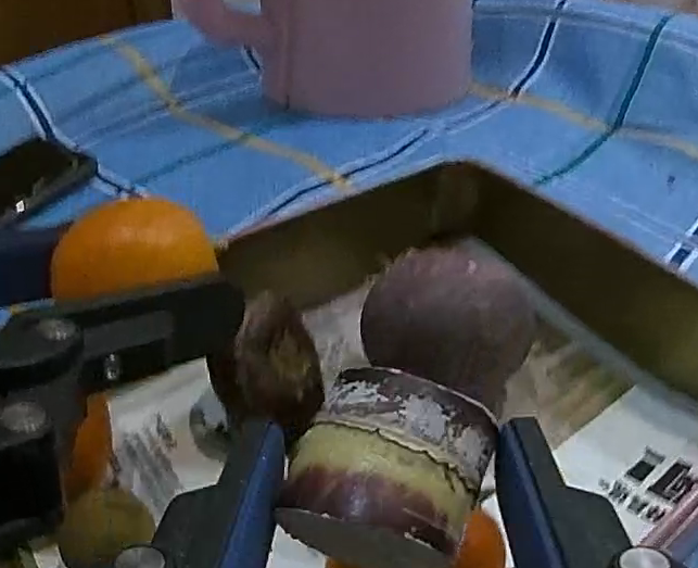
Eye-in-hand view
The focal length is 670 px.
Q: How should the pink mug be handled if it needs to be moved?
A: Keep it upright, using the handle
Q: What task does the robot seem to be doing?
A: It seems to be picking up or placing a piece of produce at a paper-lined tray.
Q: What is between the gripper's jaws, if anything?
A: A short purple and pale green cylindrical piece, like cut sugarcane
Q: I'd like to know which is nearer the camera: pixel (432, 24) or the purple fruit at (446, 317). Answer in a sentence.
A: The purple fruit at (446, 317) is closer to the camera.
